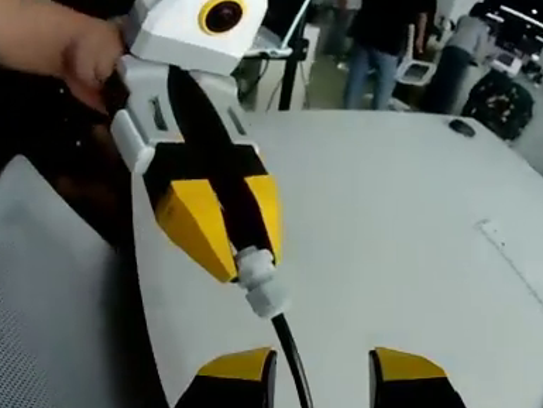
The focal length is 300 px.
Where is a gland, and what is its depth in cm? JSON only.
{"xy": [261, 280], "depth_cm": 12.4}
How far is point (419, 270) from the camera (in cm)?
40.8
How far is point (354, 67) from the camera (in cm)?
244.1
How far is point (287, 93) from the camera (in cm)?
81.8
